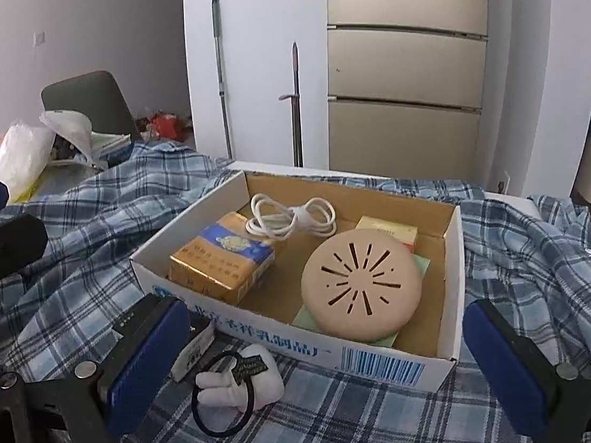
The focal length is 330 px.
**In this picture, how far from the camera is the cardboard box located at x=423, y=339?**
8.4 inches.

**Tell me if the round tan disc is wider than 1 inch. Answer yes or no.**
Yes.

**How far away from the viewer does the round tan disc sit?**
8.4 inches.

